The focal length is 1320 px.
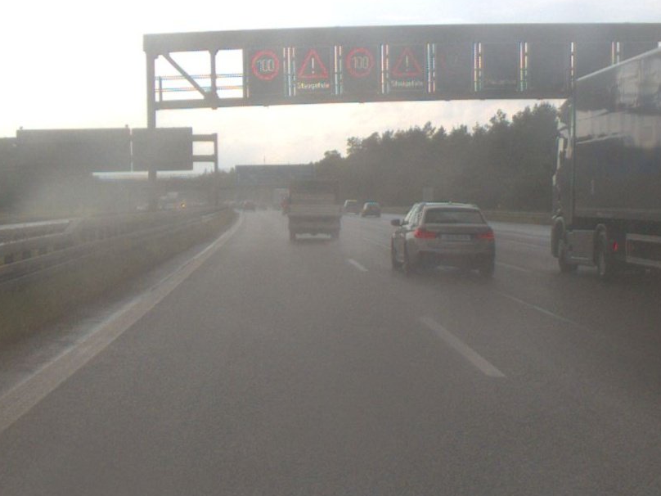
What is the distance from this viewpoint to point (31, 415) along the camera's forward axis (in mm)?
9418

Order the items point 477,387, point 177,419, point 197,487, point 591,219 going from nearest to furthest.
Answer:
point 197,487 < point 177,419 < point 477,387 < point 591,219

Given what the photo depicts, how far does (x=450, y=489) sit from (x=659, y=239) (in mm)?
18255

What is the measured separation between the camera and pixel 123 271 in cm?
2499

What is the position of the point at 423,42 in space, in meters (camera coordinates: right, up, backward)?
(3.76, 7.92, -53.23)

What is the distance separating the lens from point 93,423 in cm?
898

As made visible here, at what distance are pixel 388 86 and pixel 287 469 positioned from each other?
4632cm

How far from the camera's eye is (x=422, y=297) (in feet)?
83.8

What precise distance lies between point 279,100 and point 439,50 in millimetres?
6746

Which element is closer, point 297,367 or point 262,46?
point 297,367

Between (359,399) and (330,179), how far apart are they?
4202 centimetres

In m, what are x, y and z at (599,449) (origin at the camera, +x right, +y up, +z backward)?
(1.65, -1.18, -8.18)

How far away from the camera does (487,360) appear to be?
12801 mm

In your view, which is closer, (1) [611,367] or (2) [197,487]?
(2) [197,487]

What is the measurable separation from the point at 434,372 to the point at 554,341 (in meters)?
2.80

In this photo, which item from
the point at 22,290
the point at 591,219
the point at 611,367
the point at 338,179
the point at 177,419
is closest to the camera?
the point at 177,419

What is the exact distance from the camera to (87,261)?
2337 centimetres

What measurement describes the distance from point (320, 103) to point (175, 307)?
3536cm

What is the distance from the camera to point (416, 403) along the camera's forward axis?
32.7ft

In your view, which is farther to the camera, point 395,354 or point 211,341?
point 211,341

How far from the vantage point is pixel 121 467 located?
7485 mm

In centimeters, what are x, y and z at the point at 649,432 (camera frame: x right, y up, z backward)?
(211, -116, -881)

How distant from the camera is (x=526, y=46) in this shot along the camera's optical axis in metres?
53.4
